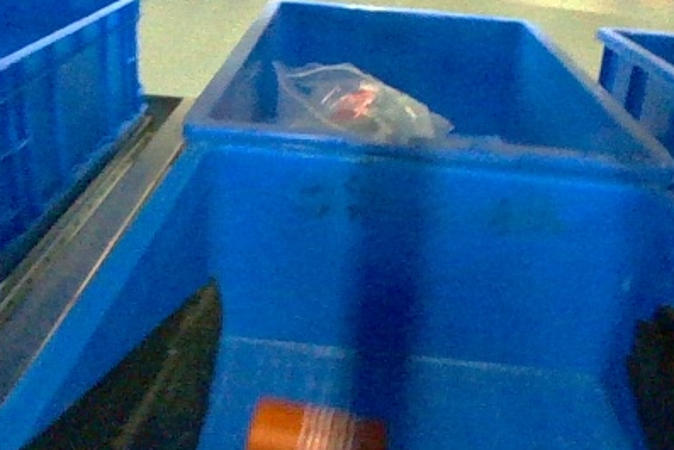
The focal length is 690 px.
Q1. What forward advance puts the fingertips level with the orange cap?
A1. 180 millimeters

Q2. Where is the orange cap vertically relative to where my hand is pointing, in the wrist camera image?
A2. down 272 millimeters

Q3. The orange cap, left or right of the fingertips, and how much?
A3. left 27 millimeters

